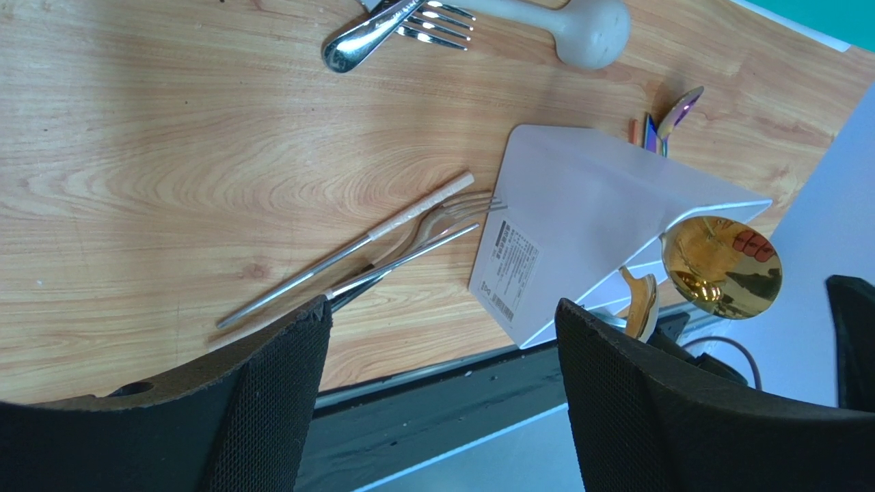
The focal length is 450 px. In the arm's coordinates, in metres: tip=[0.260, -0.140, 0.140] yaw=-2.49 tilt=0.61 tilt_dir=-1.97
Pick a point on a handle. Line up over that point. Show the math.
Handle: at (351, 46)
Going straight down, the gripper lands at: (317, 168)
Gap right in the image ≈ 0.024 m
Gap up in the image ≈ 0.062 m
Image right, in the arm's axes = (cos(yaw), sin(yaw)) = (cos(-2.49), sin(-2.49)) = (-0.795, -0.606)
Image up, in the arm's axes = (-sin(yaw), cos(yaw)) = (0.606, -0.795)
Move = gap right × image right + gap up × image up = 0.024 × (-0.795, -0.606) + 0.062 × (0.606, -0.795) = (0.018, -0.064) m
Target = tip + move = (0.260, -0.140) + (0.018, -0.064) = (0.278, -0.204) m
Distance to move = √(0.018² + (-0.064)²) = 0.066 m
Already lined up (within 0.02 m)? 0.066 ≥ 0.02, so no
